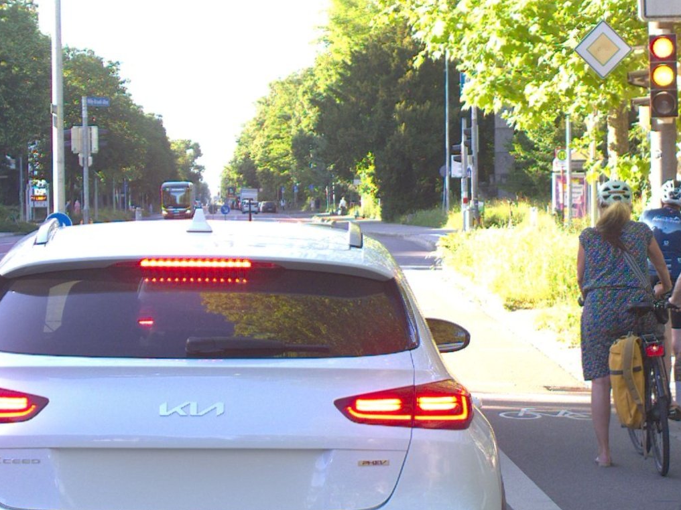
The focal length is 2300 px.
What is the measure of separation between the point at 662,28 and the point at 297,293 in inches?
721

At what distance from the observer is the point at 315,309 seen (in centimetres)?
648

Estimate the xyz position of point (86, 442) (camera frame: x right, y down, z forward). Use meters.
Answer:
(-0.68, 0.50, 6.10)

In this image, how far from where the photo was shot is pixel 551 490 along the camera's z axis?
41.6ft

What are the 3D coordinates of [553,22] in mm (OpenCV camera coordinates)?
(2221, -2415, 23983)

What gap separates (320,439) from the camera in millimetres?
6149

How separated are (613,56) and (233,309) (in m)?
16.4

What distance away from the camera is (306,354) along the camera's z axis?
20.3 ft

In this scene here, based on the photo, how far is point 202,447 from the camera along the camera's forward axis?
240 inches

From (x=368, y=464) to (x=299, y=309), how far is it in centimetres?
54

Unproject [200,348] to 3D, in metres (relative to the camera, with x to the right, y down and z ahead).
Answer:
(-0.38, 0.25, 6.23)

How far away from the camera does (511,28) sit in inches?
935

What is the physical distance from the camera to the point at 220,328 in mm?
6177

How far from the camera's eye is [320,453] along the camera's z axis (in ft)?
20.1

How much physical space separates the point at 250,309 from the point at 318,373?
344mm

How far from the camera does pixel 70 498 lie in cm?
612

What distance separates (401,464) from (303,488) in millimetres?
297
